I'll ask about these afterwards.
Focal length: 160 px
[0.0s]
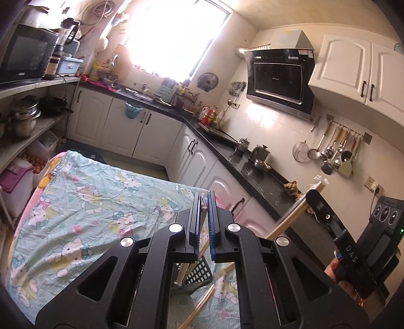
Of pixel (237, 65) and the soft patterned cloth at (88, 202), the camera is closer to the soft patterned cloth at (88, 202).
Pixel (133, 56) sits 160 cm from the camera.
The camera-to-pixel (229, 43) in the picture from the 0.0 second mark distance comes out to 190 cm.
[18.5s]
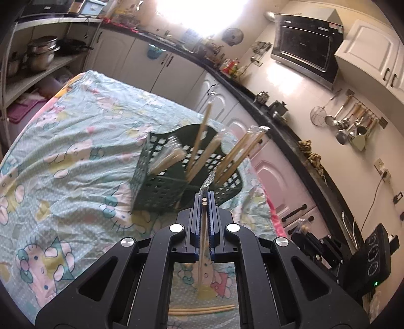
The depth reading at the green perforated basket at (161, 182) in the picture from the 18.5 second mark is 21 cm.
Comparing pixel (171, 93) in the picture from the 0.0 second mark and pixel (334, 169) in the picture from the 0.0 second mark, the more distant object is pixel (171, 93) in the picture from the 0.0 second mark.
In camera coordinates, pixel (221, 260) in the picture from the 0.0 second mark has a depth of 7 cm.
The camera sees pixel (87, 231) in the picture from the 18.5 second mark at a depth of 17 cm.
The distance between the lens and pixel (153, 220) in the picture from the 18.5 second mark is 26 cm.
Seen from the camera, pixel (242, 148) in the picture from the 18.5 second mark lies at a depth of 30 cm.
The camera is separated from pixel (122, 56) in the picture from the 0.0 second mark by 146 cm.
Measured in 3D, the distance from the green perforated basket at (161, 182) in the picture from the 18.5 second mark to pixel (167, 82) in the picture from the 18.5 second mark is 161 cm.
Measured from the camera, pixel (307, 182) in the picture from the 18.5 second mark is 50 cm away.
